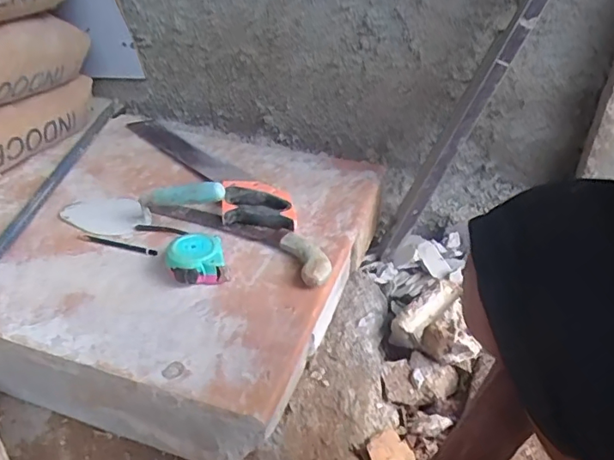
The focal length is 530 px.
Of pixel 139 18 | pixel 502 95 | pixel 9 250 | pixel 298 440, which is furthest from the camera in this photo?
pixel 139 18

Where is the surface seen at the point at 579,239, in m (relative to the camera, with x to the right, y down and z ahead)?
(0.146, 0.005, 0.286)

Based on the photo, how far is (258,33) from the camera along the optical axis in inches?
42.31

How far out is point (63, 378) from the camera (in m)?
0.618

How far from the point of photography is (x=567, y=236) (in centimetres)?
28.6

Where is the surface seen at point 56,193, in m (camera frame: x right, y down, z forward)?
(-0.411, -0.060, 0.869)

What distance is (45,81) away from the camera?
1026mm

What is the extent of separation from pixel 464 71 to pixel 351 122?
242 mm

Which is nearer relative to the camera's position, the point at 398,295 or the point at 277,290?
the point at 277,290

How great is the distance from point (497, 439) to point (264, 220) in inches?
18.69

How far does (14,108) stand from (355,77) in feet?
2.001

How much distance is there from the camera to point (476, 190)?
1.054 m

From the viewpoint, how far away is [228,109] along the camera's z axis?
1.185 metres

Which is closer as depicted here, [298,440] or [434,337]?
[298,440]

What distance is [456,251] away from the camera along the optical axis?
995 mm

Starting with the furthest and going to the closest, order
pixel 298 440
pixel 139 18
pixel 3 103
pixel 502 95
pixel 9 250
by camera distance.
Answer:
1. pixel 139 18
2. pixel 502 95
3. pixel 3 103
4. pixel 9 250
5. pixel 298 440

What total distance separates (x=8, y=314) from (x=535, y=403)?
604mm

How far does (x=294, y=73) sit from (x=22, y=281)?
64.1 cm

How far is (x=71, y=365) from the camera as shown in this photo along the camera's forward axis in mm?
595

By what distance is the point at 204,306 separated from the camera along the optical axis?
2.197 feet

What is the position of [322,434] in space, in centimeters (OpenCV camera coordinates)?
(2.0, 26.0, 67.5)

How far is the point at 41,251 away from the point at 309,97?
23.23 inches
